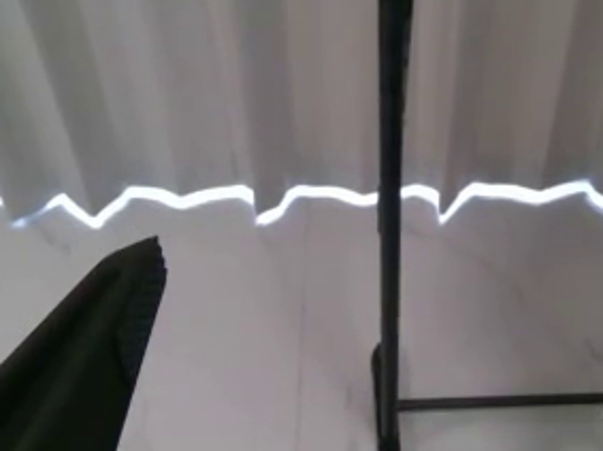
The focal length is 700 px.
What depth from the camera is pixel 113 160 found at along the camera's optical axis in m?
1.627

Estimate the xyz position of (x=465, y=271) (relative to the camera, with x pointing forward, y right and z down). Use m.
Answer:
(1.446, 0.353, 0.098)

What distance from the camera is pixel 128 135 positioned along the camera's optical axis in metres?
1.603

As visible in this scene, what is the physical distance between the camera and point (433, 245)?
1.515m

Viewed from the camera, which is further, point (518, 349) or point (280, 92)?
point (280, 92)

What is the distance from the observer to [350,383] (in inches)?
48.46

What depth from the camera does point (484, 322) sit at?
1.326 m

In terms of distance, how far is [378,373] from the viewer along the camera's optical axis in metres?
1.218

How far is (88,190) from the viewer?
5.308ft

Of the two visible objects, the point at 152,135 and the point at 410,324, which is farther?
the point at 152,135

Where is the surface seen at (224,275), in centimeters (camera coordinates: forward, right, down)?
(147.7, -15.6, 10.8)

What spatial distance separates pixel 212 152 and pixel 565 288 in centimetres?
82.9

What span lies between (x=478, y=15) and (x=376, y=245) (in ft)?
1.707

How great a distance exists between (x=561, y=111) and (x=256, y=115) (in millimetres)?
667

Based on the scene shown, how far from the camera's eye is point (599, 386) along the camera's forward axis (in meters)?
1.179

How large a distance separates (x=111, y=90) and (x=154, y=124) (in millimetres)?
111

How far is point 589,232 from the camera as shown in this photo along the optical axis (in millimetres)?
1520

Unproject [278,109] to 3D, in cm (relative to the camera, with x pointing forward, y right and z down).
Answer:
(153.5, -4.5, -25.0)

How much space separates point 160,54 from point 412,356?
0.791 metres

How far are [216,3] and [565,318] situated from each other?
0.914 meters

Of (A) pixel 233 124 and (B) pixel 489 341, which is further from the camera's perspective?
(A) pixel 233 124
